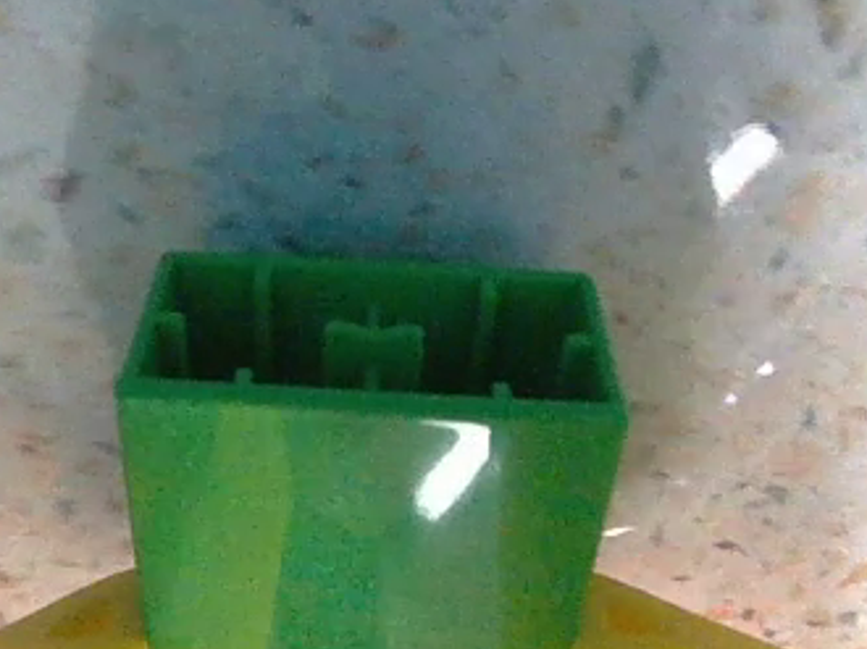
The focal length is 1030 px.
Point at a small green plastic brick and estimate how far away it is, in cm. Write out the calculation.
Pixel: (371, 450)
Opposite edges: (128, 492), (603, 520)
Span in pixels = sqrt((603 - 128)**2 + (520 - 492)**2) = 476 px
Actual span ~ 3.2 cm
Depth = focal length * actual span / span in pixels = 1030 * 3.2 / 476 = 6.9 cm
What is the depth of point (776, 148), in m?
0.076
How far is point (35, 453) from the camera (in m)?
0.097
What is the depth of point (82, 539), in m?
0.102
